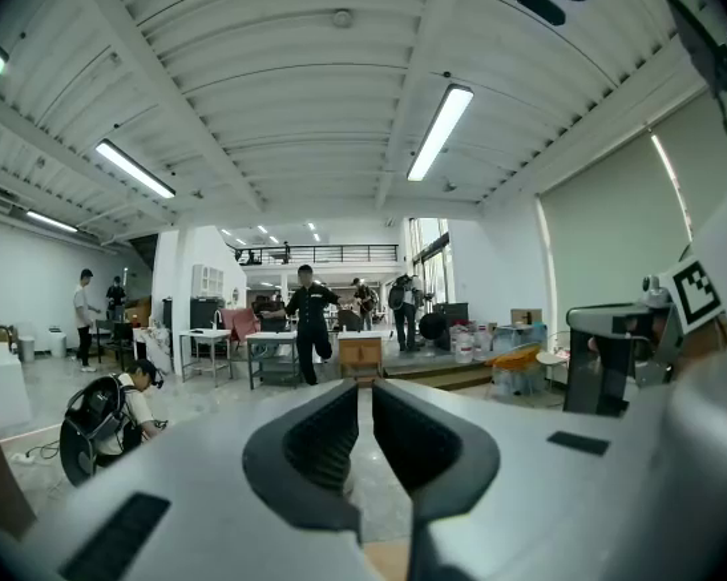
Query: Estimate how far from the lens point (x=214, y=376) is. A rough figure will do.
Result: roughly 2.5 m
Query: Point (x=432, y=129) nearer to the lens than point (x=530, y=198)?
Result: yes
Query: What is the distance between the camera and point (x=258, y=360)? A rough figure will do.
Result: roughly 2.9 m
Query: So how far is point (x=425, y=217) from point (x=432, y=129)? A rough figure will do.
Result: roughly 2.1 m
